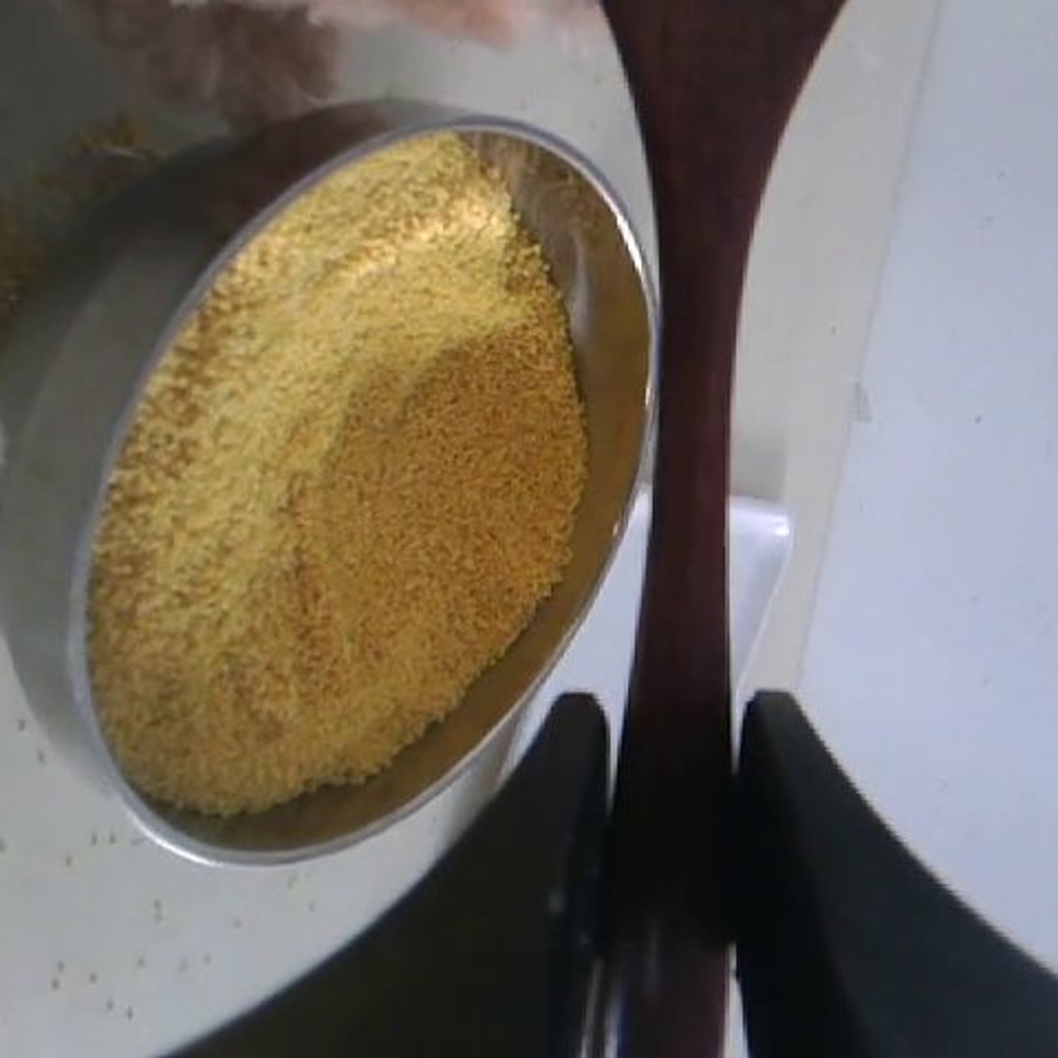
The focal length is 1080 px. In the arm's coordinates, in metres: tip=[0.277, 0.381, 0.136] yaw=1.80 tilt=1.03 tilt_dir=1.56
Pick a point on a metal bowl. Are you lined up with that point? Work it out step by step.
Metal bowl: at (137, 270)
Going straight down, the gripper lands at: (116, 506)
Error right in the image ~ 0.010 m
Error up in the image ~ 0.035 m
Image right, in the arm's axes = (cos(yaw), sin(yaw)) = (cos(1.80), sin(1.80)) = (-0.227, 0.974)
Image up, in the arm's axes = (-sin(yaw), cos(yaw)) = (-0.974, -0.227)
Move = error right * image right + error up * image up = 0.010 * (-0.227, 0.974) + 0.035 * (-0.974, -0.227) = (-0.036, 0.002) m
Goal = tip + move = (0.277, 0.381) + (-0.036, 0.002) = (0.241, 0.383) m
Distance to move = sqrt((-0.036)**2 + 0.002**2) = 0.036 m
Lined up (within 0.02 m)? 0.036 >= 0.02, so no
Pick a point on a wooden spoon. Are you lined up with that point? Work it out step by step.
Wooden spoon: at (715, 67)
Going straight down, the gripper lands at: (116, 506)
Error right in the image ~ 0.023 m
Error up in the image ~ 0.069 m
Image right, in the arm's axes = (cos(yaw), sin(yaw)) = (cos(1.80), sin(1.80)) = (-0.227, 0.974)
Image up, in the arm's axes = (-sin(yaw), cos(yaw)) = (-0.974, -0.227)
Move = error right * image right + error up * image up = 0.023 * (-0.227, 0.974) + 0.069 * (-0.974, -0.227) = (-0.072, 0.007) m
Goal = tip + move = (0.277, 0.381) + (-0.072, 0.007) = (0.205, 0.388) m
Distance to move = sqrt((-0.072)**2 + 0.007**2) = 0.072 m
Lined up (within 0.02 m)? 0.072 >= 0.02, so no
